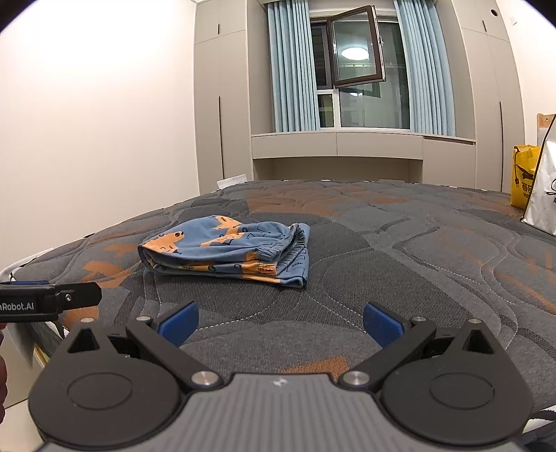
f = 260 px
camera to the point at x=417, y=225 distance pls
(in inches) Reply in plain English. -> About 20.9 inches.
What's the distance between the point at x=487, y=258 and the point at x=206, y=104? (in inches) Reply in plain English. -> It comes to 91.4 inches.
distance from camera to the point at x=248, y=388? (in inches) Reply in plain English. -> 2.1 inches.
